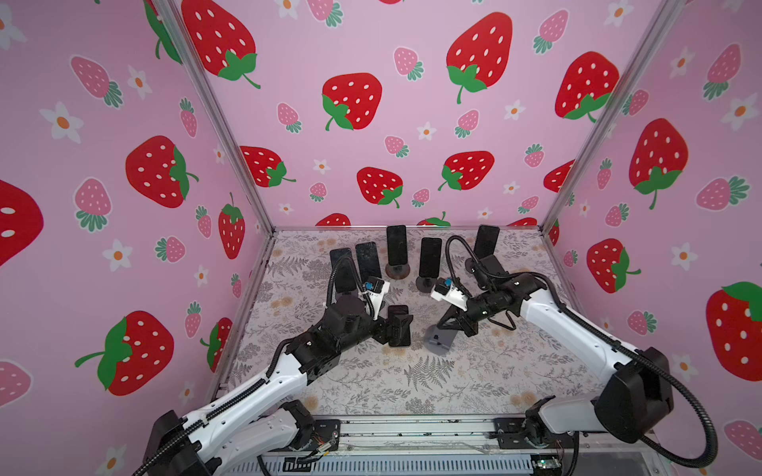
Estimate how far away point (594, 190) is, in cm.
96.4
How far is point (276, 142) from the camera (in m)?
0.968
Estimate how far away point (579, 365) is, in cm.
87.1
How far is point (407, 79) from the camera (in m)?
0.834
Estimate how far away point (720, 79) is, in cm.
59.7
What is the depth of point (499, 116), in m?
0.919
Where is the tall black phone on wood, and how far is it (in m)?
(397, 248), 1.008 m
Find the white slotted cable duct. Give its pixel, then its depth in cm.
(520, 465), 71.7 cm
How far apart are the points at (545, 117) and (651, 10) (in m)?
0.306
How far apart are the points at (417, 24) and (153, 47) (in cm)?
63.3
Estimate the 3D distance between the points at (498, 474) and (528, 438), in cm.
11.3
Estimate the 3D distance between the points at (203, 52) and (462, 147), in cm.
79.8
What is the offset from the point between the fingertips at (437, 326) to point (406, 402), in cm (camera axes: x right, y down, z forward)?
-7.8, 22.4, 4.3
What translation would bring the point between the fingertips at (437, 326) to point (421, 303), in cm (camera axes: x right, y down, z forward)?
-1.7, -2.0, 24.1
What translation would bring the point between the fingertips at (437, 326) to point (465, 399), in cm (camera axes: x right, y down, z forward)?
8.7, 22.0, 5.3
